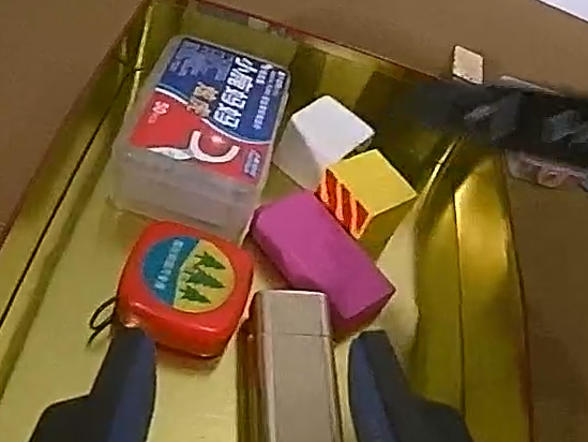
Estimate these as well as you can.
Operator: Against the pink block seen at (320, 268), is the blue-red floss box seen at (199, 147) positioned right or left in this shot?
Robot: left
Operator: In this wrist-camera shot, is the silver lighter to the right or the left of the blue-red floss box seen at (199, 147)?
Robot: right
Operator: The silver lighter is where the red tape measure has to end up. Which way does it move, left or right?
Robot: right
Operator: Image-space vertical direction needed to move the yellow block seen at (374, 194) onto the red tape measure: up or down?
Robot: down
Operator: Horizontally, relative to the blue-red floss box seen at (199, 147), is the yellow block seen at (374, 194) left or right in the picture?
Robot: right
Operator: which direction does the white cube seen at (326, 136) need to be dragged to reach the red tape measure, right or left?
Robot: left
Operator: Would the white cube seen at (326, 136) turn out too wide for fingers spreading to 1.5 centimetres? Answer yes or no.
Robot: Yes.
